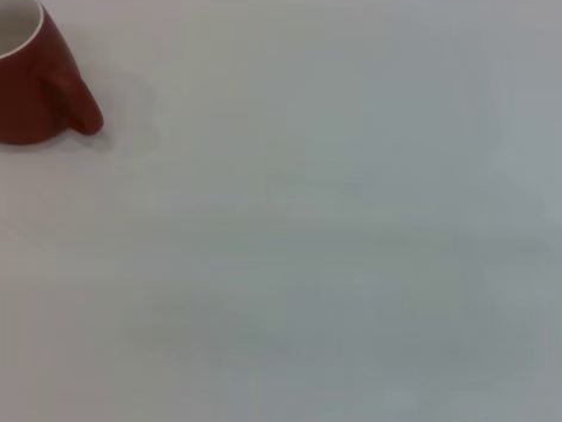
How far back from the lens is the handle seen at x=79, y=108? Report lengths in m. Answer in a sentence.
Seen from the camera, the handle seen at x=79, y=108 lies at a depth of 0.544 metres.
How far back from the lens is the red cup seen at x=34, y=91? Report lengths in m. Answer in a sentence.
Seen from the camera, the red cup seen at x=34, y=91 lies at a depth of 0.527 metres.
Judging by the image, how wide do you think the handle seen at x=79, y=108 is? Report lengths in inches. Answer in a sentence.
The handle seen at x=79, y=108 has a width of 1.0 inches.
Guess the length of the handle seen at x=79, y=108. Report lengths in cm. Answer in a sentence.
The overall length of the handle seen at x=79, y=108 works out to 5.7 centimetres.
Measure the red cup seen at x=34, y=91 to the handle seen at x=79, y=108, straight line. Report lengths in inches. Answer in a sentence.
A straight line from the red cup seen at x=34, y=91 to the handle seen at x=79, y=108 would be 1.3 inches long.
